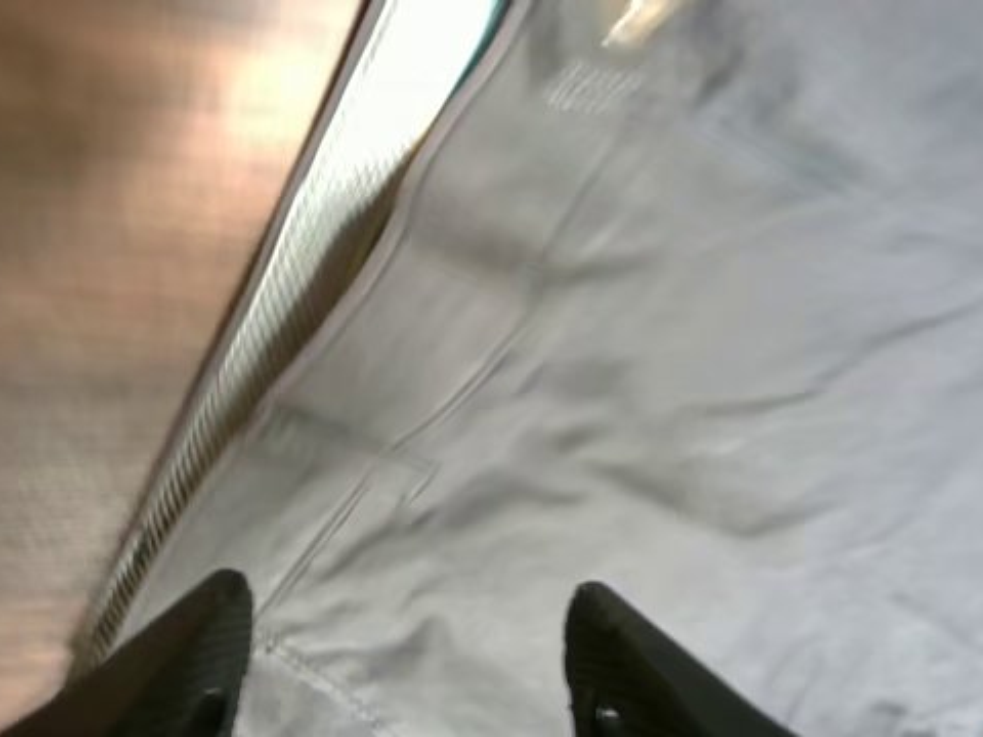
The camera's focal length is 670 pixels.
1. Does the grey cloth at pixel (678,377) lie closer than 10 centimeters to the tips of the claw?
Nope
